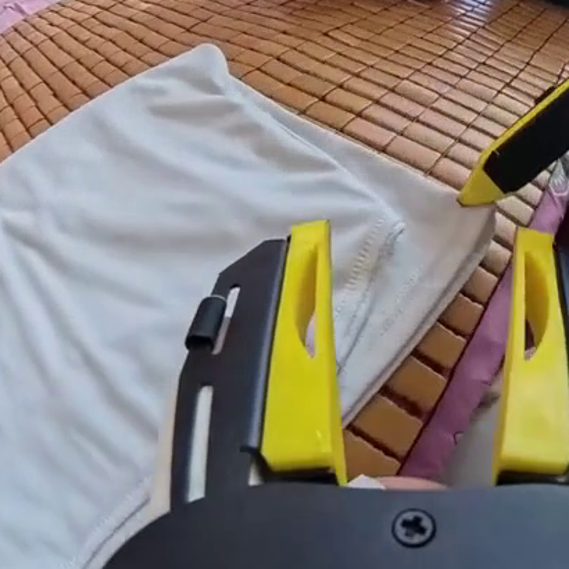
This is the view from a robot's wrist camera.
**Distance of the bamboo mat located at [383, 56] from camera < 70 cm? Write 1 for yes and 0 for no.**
1

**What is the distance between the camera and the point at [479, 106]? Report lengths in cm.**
27.5 cm

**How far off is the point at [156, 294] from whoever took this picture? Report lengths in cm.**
21.6 cm

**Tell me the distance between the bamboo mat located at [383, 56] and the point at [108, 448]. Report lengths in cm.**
37.2 cm

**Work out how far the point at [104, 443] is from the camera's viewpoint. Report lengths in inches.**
7.1 in

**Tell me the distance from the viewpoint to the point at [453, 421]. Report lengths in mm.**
174 mm

